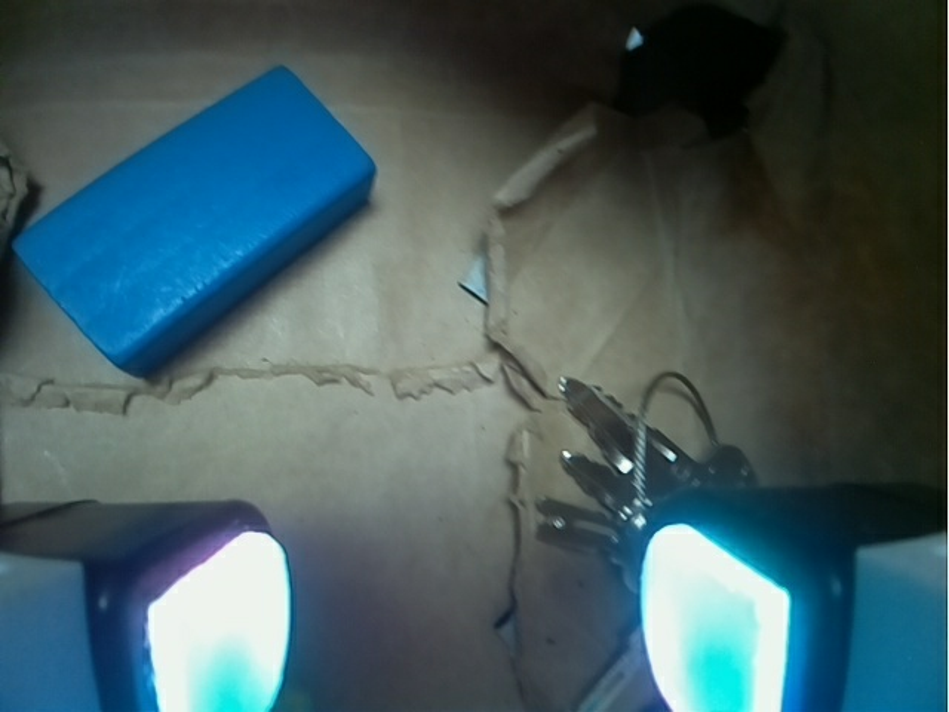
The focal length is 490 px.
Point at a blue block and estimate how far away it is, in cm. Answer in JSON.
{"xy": [163, 244], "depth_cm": 8.5}
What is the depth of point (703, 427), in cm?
12.7
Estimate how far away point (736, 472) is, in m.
0.125
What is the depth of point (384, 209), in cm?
11.5
